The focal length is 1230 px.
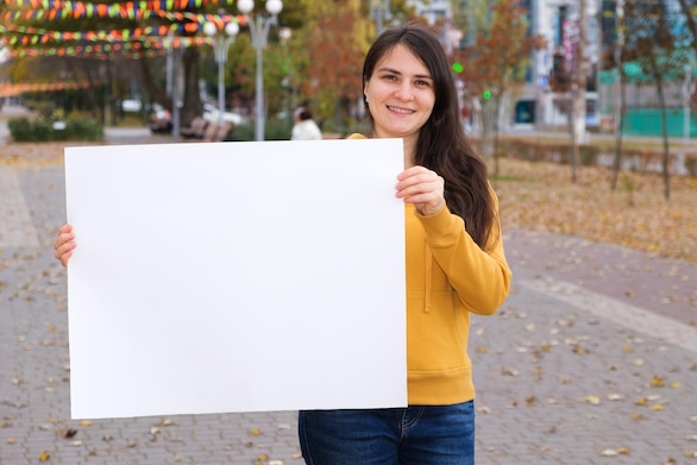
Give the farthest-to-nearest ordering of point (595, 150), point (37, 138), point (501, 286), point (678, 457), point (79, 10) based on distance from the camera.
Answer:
point (37, 138)
point (595, 150)
point (79, 10)
point (678, 457)
point (501, 286)

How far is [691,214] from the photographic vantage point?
2055cm

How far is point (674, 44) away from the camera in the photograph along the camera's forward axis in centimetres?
2492

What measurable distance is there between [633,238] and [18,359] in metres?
10.4

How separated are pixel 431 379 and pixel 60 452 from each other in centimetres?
407

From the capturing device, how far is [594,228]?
60.1 ft

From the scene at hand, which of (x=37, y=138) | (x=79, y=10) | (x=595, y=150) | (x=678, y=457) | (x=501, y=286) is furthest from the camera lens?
(x=37, y=138)

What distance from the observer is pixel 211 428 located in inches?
275

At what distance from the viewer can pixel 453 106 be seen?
2946 millimetres

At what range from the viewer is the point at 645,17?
2473 cm

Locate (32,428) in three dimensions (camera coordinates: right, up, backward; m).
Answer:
(-1.77, -1.10, -6.88)

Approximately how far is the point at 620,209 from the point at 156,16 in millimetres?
26673

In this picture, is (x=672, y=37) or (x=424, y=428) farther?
(x=672, y=37)

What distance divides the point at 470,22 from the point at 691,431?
55.0 m

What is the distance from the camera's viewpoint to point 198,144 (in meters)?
2.55

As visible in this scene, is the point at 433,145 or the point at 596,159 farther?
the point at 596,159

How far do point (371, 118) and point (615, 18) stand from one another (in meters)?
24.7

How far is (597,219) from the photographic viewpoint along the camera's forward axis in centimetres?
1983

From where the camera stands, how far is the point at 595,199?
79.9 ft

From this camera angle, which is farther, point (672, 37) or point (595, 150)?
point (595, 150)

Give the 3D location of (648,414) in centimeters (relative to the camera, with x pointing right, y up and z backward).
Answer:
(175, -106, -717)

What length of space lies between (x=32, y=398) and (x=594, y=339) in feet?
14.0

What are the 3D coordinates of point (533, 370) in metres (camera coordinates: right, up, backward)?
(1.26, -0.94, -8.41)
